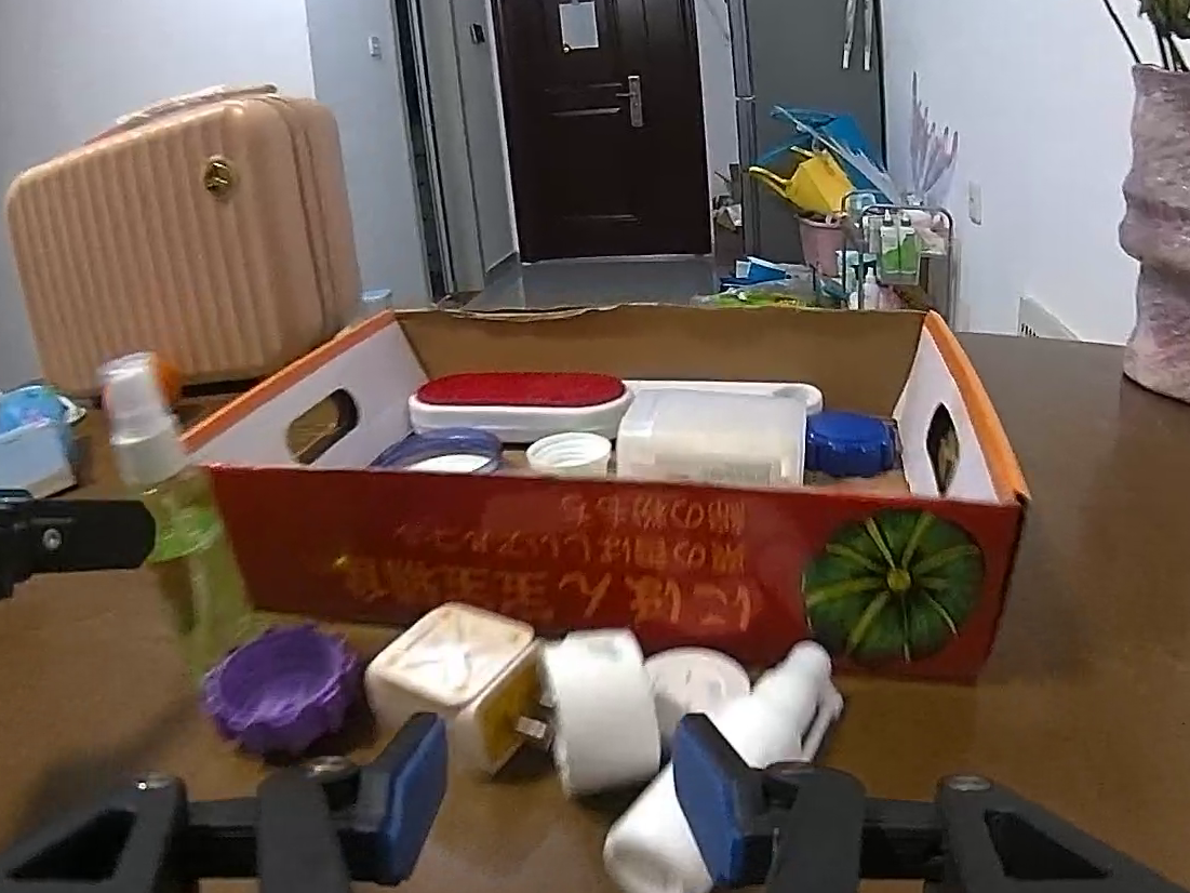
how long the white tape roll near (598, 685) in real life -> 1.7 inches
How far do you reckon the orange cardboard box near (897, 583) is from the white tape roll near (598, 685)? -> 3.9 inches
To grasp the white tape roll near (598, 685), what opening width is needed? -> 1.0 inches
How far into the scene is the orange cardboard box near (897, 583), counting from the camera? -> 9.1 inches
